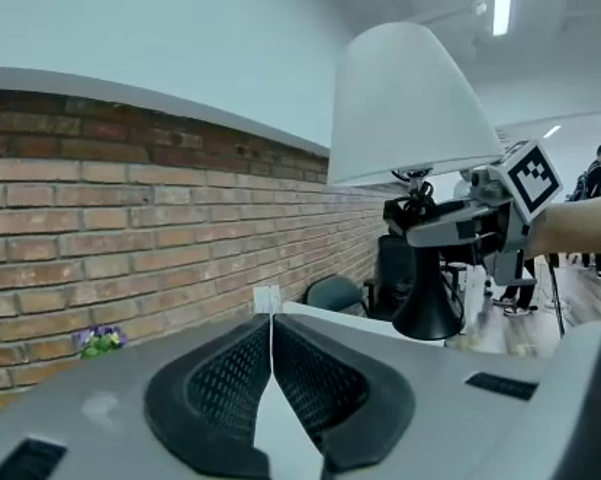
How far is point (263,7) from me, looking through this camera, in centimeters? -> Maybe 59.8cm.
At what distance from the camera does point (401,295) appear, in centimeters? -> It's 151.6cm away.
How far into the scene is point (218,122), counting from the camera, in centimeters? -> Roughly 57.7cm.
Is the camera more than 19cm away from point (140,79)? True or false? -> True.
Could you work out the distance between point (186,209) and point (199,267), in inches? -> 7.1in
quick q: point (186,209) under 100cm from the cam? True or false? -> True.
